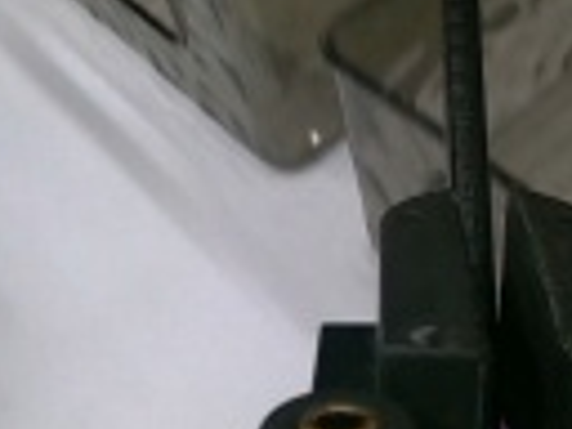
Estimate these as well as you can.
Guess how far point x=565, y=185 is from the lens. 266 mm.
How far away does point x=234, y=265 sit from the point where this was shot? 274 mm.
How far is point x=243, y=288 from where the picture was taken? 269 mm.
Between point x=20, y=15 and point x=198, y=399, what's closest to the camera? Point x=198, y=399.
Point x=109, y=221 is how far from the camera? 292 mm.
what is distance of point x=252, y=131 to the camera 284 mm.
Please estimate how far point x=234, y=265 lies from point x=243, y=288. 8 mm.
